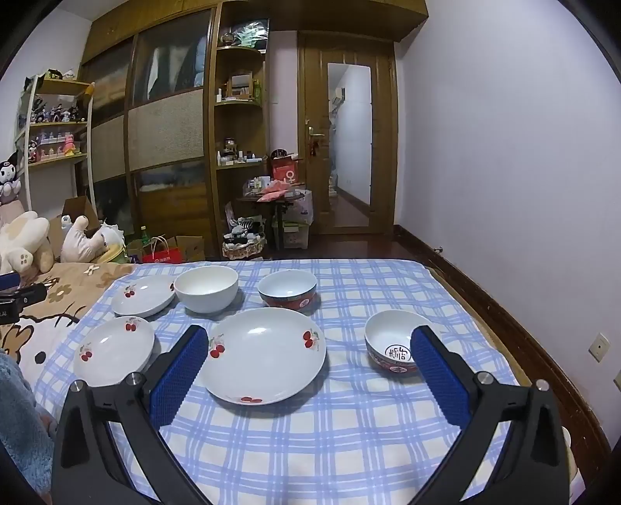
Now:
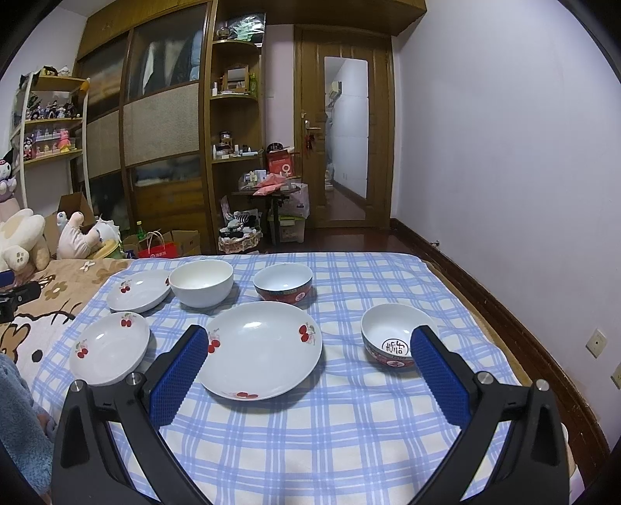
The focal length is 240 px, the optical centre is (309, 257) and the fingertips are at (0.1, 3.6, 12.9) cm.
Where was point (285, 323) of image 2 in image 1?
[289, 329]
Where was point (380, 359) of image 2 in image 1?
[383, 365]
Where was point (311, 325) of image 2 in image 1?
[315, 331]
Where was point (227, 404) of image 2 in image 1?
[231, 408]
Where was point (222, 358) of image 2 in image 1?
[227, 363]
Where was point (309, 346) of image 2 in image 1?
[313, 352]
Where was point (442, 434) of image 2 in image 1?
[444, 438]
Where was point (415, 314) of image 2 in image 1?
[418, 320]
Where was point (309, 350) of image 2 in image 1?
[313, 356]
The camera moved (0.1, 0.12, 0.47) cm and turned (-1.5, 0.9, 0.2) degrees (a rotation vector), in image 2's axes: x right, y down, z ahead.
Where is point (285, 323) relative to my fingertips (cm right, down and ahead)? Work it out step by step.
In image 1: (289, 329)
Lens distortion: small
Corrected for the turn = (289, 329) rotated by (1.5, -0.9, -0.2) degrees = (286, 322)
Shift in x = 286 - 285 = 1 px, too small to triangulate
Depth by eye: about 37.1 cm
Right of the camera: about -3.8 cm
Down from the camera: about 10.5 cm
From the fingertips = (right, down, depth) - fingertips = (-3.8, 10.5, 37.1) - (0.1, 3.6, 12.9) = (-3.9, 6.9, 24.2) cm
Is that point where the fingertips would close? no
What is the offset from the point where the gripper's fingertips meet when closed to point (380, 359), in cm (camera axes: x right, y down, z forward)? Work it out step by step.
In image 1: (383, 365)
Lens distortion: too large to triangulate
Depth by eye: about 28.0 cm
Right of the camera: about 9.1 cm
Down from the camera: about 13.1 cm
From the fingertips = (right, down, depth) - fingertips = (9.1, 13.1, 28.0) - (0.1, 3.6, 12.9) = (9.0, 9.5, 15.1) cm
Is that point where the fingertips would close? no
